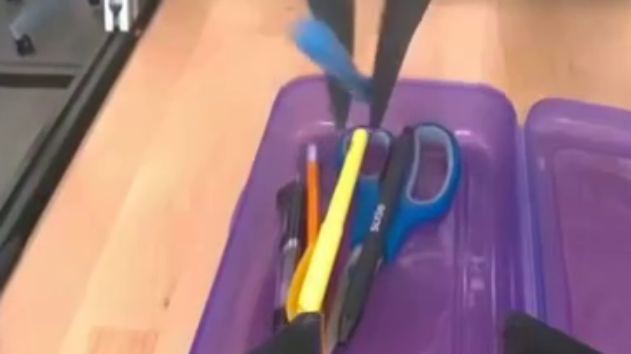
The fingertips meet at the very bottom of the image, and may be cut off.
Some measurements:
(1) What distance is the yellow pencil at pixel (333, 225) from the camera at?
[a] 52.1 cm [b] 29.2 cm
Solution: [b] 29.2 cm
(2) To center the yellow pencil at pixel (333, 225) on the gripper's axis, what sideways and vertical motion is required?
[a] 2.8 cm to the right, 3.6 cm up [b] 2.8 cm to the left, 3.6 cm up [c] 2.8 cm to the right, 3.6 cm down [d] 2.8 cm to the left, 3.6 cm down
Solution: [d] 2.8 cm to the left, 3.6 cm down
